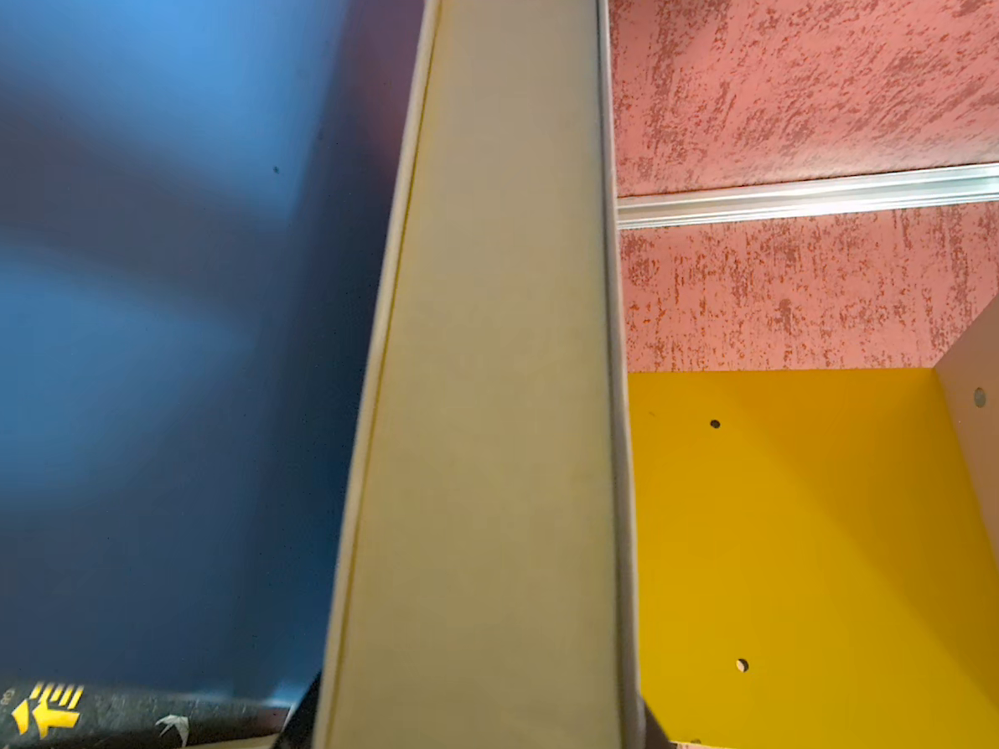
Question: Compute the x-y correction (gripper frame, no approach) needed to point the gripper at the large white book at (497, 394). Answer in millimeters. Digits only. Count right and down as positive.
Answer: (6, -44)

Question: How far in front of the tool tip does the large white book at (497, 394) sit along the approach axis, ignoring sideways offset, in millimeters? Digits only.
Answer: 17

